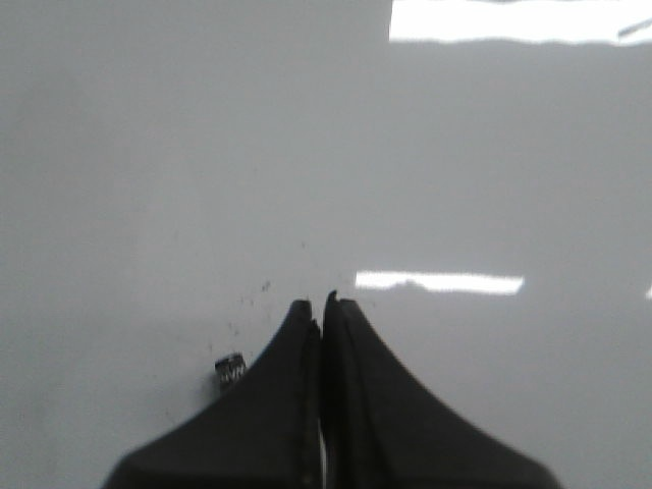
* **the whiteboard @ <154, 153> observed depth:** 38.3 centimeters
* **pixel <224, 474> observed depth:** 5.1 centimeters
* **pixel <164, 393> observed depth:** 35.8 centimeters
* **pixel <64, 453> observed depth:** 35.8 centimeters
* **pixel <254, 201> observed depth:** 37.9 centimeters
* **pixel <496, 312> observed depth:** 36.7 centimeters
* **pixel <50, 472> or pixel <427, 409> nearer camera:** pixel <427, 409>
